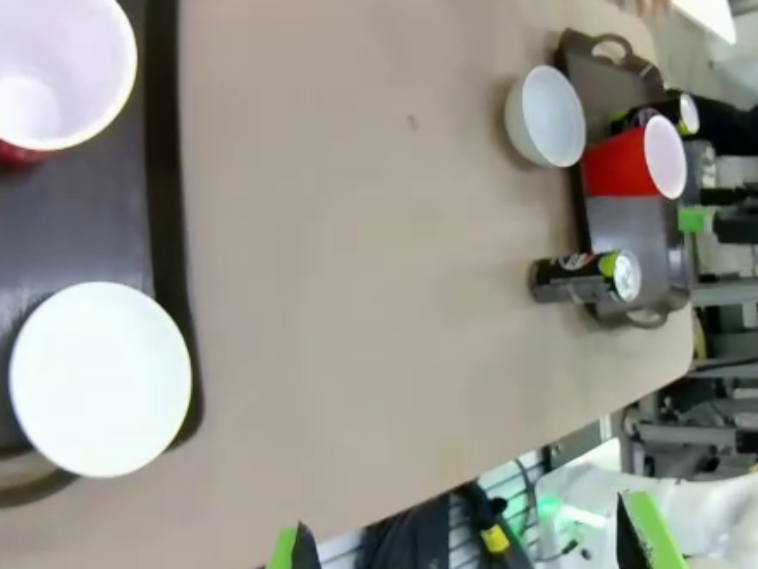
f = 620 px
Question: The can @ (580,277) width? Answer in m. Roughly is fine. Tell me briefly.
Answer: The physical width of the can @ (580,277) comes out to 0.06 metres.

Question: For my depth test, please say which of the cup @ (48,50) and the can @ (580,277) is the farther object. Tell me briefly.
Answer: Looking at the cup @ (48,50) and the can @ (580,277), the one further back is the can.

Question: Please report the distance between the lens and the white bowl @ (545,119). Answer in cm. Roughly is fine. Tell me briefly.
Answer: Along the camera's viewing axis, the white bowl @ (545,119) is 76 centimetres out.

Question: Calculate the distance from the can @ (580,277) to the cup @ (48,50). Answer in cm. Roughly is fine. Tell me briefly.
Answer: The cup @ (48,50) lies at a distance from the can @ (580,277) of about 60 centimetres.

